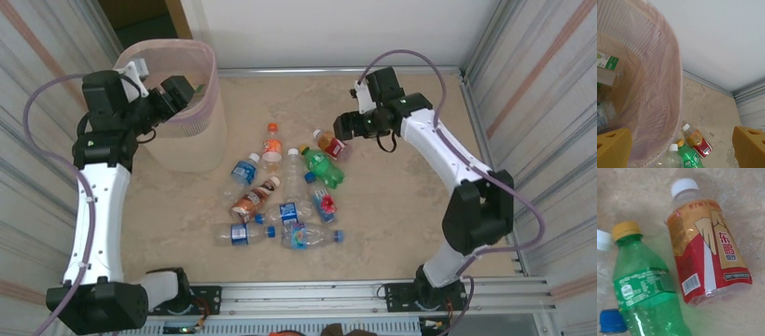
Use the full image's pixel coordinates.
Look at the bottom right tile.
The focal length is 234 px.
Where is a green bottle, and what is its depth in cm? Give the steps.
Location: (651, 311)
Edge pixels: (618, 309), (675, 290)
Apparent size = √((675 - 618)² + (309 - 290)²) = 60 px
Physical size ≈ 5.8 cm
Distance = focal length · physical size / apparent size = 234 · 5.8 / 60 = 22.6 cm
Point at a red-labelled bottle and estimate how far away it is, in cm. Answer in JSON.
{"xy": [709, 252], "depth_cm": 19.8}
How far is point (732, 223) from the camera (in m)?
0.260
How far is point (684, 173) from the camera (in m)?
0.279
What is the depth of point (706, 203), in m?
0.223
